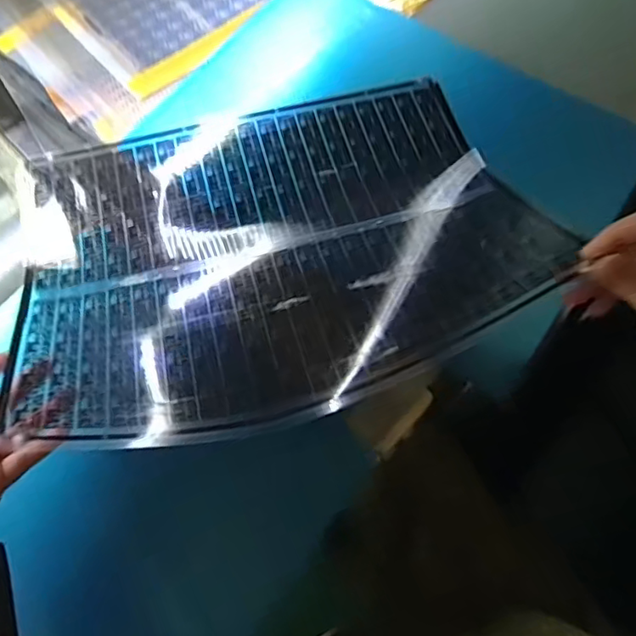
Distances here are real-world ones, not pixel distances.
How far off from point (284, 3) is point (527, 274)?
1.460 ft

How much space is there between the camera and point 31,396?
0.404m

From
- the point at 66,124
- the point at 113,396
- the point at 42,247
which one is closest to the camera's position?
the point at 113,396

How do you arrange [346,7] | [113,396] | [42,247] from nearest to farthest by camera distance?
[113,396]
[346,7]
[42,247]

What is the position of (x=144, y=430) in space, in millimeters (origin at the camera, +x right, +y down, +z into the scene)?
(-124, 76, 406)

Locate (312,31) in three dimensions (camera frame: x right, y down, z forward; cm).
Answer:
(-0.9, -33.2, 64.1)

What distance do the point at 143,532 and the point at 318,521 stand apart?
15.7cm

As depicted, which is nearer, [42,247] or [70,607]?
[70,607]

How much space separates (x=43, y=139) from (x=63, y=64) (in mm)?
103

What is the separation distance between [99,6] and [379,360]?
54.0 centimetres

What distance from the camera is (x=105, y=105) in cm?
59.1

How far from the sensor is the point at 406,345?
0.439m

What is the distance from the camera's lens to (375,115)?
60.2 centimetres

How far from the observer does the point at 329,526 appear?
1.808ft

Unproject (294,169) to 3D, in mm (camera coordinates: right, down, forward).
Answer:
(-27, -153, 572)

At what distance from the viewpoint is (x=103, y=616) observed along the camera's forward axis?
455 mm

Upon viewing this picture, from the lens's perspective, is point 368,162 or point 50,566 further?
point 368,162

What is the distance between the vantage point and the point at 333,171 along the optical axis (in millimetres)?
573

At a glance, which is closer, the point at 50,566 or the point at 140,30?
the point at 50,566

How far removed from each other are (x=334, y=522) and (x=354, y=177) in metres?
0.329

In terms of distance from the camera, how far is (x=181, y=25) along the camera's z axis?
2.082ft

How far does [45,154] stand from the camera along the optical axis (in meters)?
0.567

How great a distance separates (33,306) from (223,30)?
38.4 centimetres
